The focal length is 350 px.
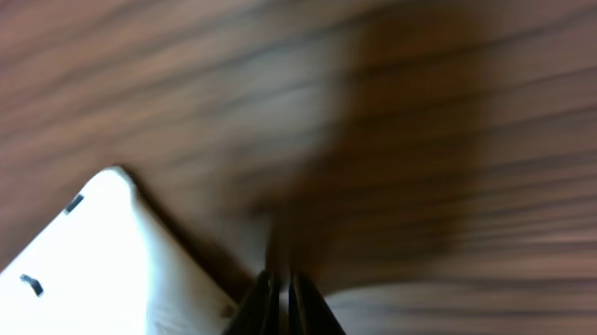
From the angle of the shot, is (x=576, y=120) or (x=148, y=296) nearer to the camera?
(x=576, y=120)

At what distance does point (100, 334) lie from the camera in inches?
3.90

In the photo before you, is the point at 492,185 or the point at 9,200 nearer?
the point at 492,185

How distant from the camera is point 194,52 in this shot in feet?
0.26

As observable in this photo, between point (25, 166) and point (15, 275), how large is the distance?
3.2 centimetres

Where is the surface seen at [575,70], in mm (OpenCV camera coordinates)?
(54, -19, 70)

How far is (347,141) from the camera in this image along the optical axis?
0.08 m

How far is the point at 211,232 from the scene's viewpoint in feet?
0.32

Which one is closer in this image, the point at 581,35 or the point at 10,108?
the point at 581,35

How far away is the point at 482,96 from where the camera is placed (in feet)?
0.24

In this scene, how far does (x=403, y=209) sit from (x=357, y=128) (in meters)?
0.02

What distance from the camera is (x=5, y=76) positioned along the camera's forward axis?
89 millimetres

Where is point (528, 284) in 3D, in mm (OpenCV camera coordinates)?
(56, 29, 88)

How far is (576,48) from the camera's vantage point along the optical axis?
0.07 m

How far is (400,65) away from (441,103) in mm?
12

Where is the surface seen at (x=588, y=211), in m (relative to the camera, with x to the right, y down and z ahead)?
(0.064, 0.010, 0.080)

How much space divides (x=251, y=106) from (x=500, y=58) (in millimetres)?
53

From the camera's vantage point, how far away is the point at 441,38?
0.07 m

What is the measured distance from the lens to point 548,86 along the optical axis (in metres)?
0.07

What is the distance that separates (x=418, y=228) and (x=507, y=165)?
2.4cm

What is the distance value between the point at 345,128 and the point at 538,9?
0.140 ft
